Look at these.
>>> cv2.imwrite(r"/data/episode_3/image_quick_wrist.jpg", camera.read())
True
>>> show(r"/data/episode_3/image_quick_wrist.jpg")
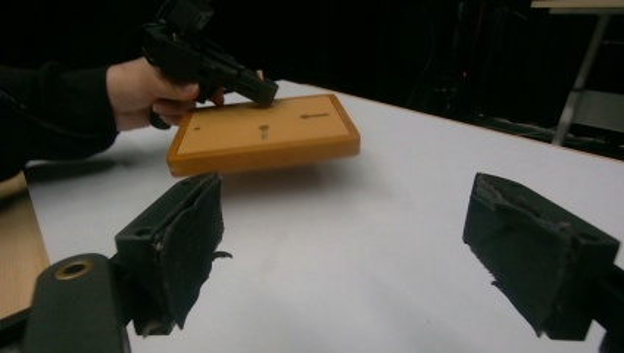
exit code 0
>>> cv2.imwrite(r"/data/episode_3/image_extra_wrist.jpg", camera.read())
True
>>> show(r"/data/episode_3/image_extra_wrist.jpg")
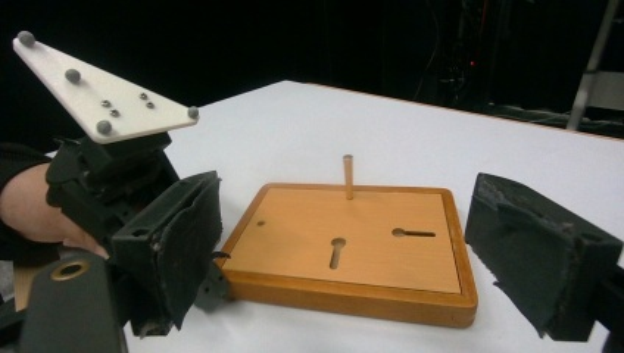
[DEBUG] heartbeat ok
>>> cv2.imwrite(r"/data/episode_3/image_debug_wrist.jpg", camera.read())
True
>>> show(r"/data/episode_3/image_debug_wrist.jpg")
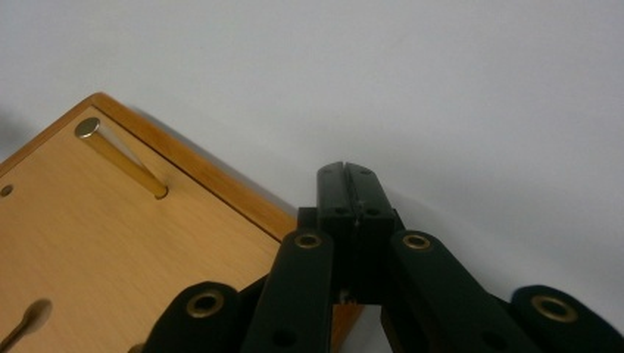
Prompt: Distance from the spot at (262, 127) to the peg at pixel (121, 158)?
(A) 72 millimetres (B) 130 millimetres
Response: (A)

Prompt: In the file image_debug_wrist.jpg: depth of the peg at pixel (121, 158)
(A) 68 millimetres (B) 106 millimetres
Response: (B)

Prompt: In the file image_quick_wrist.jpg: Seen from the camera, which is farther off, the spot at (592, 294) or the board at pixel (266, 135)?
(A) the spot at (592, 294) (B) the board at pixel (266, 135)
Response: (B)

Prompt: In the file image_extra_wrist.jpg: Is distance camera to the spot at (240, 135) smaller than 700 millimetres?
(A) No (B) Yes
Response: (B)

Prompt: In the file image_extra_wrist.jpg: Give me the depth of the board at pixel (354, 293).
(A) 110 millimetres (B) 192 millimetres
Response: (B)

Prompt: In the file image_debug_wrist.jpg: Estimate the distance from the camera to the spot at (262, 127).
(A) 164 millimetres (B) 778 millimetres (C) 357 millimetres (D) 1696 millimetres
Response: (A)

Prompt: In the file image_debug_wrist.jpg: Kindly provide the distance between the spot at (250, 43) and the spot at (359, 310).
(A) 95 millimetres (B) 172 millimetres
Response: (B)

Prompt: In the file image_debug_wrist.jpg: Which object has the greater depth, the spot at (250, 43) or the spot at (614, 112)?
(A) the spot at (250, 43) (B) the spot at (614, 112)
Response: (A)

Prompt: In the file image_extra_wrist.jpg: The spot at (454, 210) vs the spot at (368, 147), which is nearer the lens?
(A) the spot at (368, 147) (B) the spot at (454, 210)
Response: (B)

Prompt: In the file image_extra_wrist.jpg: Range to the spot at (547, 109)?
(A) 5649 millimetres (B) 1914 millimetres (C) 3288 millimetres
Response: (B)

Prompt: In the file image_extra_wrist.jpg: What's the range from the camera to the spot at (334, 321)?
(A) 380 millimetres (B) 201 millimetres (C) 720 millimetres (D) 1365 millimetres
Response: (B)

